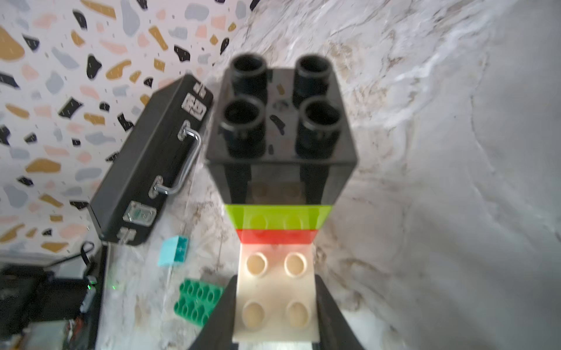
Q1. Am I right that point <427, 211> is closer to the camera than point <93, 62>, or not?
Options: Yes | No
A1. Yes

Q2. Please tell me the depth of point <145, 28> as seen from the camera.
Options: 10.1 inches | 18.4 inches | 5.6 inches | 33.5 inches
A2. 18.4 inches

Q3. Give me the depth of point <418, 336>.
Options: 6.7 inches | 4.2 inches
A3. 4.2 inches

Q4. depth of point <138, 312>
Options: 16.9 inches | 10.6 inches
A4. 10.6 inches

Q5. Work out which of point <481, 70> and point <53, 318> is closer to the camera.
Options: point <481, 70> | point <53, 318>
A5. point <481, 70>

